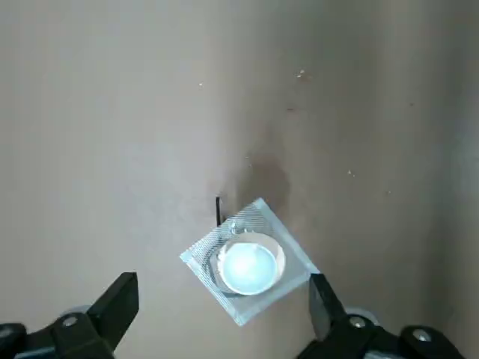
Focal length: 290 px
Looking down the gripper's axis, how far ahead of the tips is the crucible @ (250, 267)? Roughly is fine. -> Approx. 18 centimeters
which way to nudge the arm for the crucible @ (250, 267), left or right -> Right
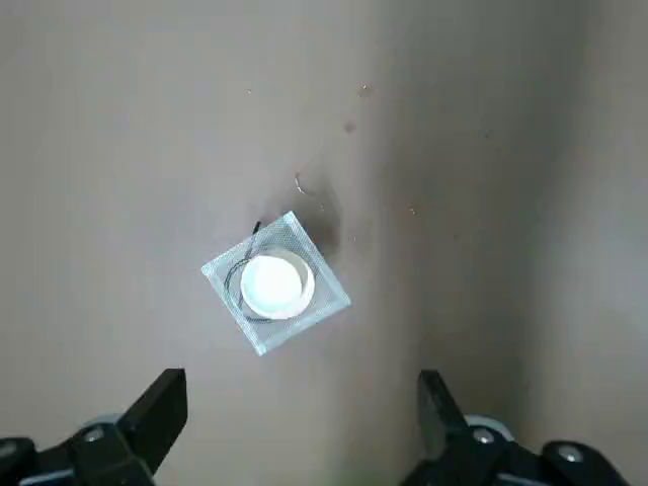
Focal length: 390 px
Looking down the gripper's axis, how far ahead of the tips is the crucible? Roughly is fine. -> Approx. 27 centimeters
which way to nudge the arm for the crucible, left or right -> Left
